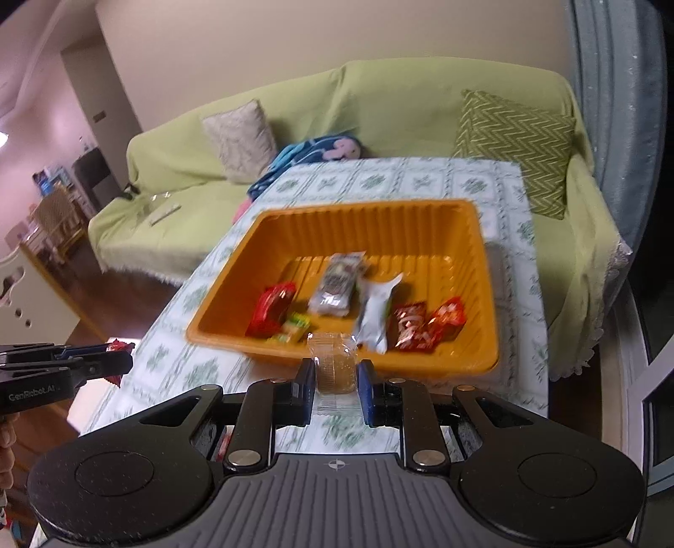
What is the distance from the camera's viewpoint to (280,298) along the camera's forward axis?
33.3cm

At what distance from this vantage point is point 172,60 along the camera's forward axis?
1.42 meters

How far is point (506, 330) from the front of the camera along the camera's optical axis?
0.28 m

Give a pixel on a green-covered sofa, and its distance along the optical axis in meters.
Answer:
(421, 106), 1.012 meters

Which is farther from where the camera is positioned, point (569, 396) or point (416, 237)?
point (569, 396)

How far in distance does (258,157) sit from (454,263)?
1248mm

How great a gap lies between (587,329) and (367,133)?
1.09 metres

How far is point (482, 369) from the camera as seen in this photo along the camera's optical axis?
0.19 metres

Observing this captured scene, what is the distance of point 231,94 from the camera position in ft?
4.89

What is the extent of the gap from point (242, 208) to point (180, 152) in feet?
3.38

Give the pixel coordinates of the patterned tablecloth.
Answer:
(177, 354)

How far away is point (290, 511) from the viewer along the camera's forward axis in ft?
0.14

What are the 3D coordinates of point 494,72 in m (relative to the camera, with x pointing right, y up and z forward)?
(0.578, 0.801, 0.838)

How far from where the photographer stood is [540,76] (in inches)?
30.27

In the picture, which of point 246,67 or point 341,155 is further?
point 246,67

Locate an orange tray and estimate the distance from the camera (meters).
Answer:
(485, 270), 0.253 meters

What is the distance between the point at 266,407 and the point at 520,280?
34.5cm

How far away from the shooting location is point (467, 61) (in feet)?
2.89

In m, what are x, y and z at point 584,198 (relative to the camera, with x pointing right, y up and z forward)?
(0.734, 0.276, 0.687)

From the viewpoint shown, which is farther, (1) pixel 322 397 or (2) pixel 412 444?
(1) pixel 322 397

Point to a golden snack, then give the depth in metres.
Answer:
(335, 367), 0.128 metres
